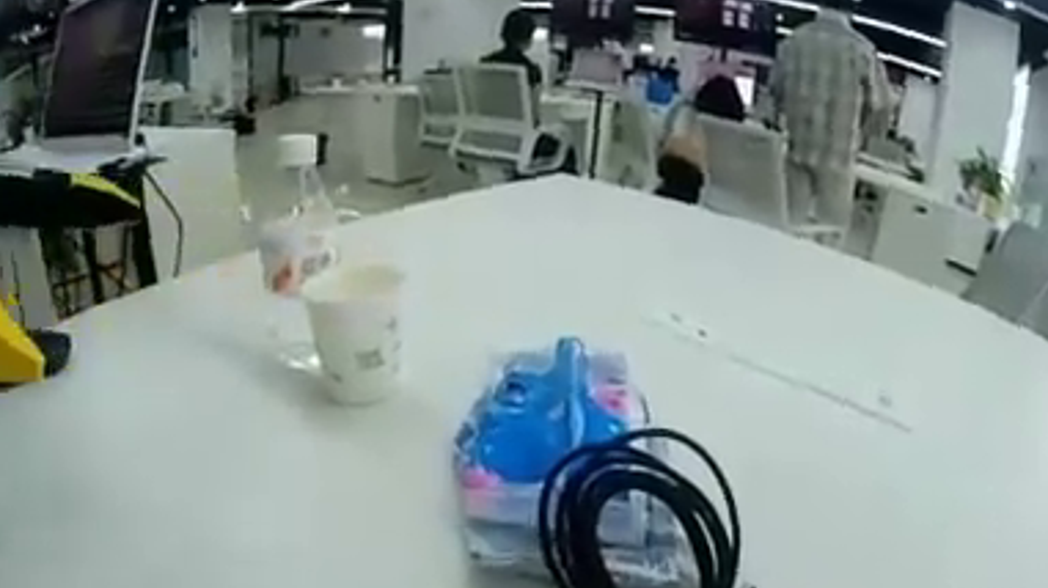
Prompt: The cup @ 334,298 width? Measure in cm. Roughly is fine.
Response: Something like 6 centimeters.

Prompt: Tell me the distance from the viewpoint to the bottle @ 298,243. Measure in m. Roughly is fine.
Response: Maybe 0.40 meters.

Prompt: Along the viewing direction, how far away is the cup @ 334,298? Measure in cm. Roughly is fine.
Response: About 40 centimeters.

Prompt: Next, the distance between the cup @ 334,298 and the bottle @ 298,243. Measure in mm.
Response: ~49 millimeters

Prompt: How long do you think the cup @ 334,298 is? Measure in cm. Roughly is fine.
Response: Around 10 centimeters, longest side.

